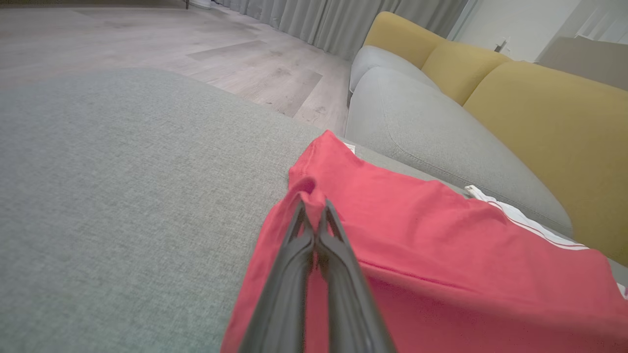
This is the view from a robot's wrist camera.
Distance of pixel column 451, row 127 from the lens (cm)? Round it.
68
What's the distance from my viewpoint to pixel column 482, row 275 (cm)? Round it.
20
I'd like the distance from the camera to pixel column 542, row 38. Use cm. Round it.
138
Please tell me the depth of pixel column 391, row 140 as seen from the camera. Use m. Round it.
0.54
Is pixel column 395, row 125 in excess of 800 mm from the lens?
No.
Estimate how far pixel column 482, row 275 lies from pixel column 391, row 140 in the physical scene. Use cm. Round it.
39
